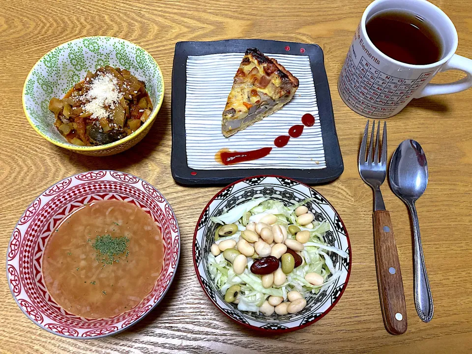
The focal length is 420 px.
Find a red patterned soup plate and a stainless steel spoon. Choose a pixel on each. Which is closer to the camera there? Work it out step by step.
Red patterned soup plate: pixel (52, 217), depth ≈ 37.2 cm
Stainless steel spoon: pixel (409, 192), depth ≈ 44.1 cm
Comparison: 37.2 < 44.1
Closer: red patterned soup plate
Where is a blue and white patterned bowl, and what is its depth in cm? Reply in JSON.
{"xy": [288, 197], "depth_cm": 39.1}
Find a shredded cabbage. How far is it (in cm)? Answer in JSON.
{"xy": [293, 279], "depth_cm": 36.1}
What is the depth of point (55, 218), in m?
0.37
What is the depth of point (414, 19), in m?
0.45
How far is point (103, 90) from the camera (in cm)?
43.6
